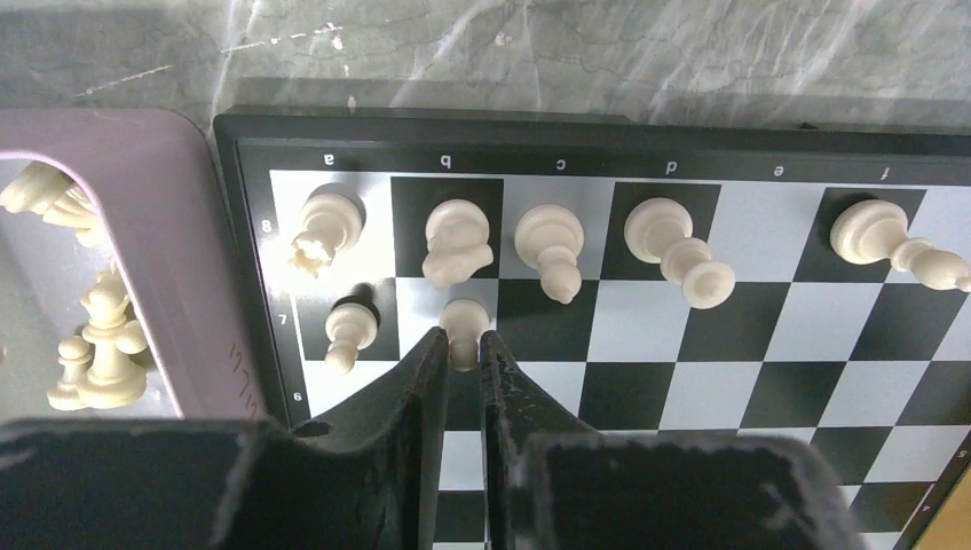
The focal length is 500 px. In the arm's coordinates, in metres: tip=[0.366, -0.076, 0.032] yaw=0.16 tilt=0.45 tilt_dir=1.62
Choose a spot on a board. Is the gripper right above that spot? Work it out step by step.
Board: pixel (823, 361)
Where the gripper would land: (463, 332)
Offset right in the picture ≈ 0.127 m
Offset up in the picture ≈ -0.022 m
Picture right, in the arm's axes = (cos(yaw), sin(yaw)) = (cos(0.16), sin(0.16)) = (0.987, 0.159)
Picture up, in the arm's axes = (-sin(yaw), cos(yaw)) = (-0.159, 0.987)
Move = offset right × picture right + offset up × picture up = 0.127 × (0.987, 0.159) + (-0.022) × (-0.159, 0.987) = (0.129, -0.002) m
Goal = tip + move = (0.366, -0.076) + (0.129, -0.002) = (0.495, -0.078) m
Length of the move = √(0.129² + (-0.002)²) = 0.129 m
Lined up (within 0.02 m)? 0.129 ≥ 0.02, so no
